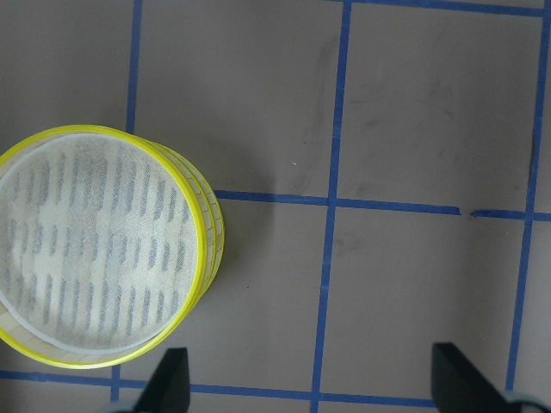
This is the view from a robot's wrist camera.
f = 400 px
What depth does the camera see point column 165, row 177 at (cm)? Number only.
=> 38
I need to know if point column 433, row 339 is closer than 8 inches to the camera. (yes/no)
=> No
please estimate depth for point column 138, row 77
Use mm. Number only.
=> 464
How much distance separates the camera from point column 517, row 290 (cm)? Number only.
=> 48
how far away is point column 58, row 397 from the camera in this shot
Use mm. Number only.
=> 488
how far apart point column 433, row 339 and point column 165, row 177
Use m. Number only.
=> 0.37
